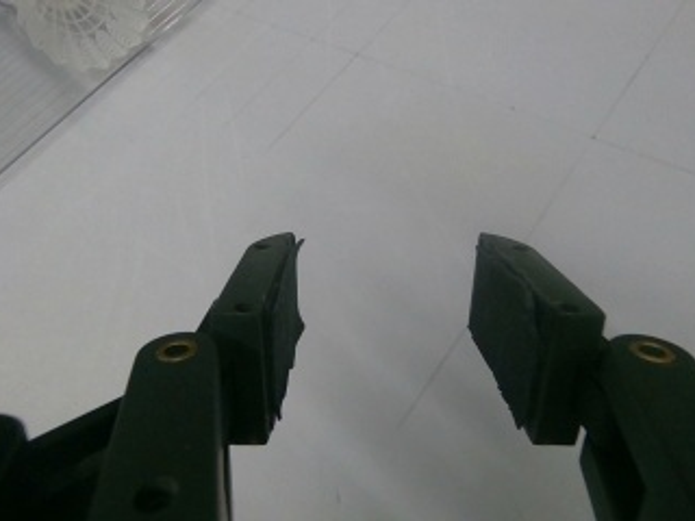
Q1. As seen in the photo, which lies farther from the camera: the spot at pixel column 435, row 268 or the spot at pixel column 383, row 463? Answer in JSON.
A1. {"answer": "spot at pixel column 435, row 268"}

Q2. Report the depth value at the spot at pixel column 342, row 385. I need it in inches. Answer in JSON.
A2. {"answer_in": 6.3}

Q3. Is it the spot at pixel column 296, row 478 or the spot at pixel column 163, row 137 that's farther from the camera? Answer in JSON.
A3. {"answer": "spot at pixel column 163, row 137"}

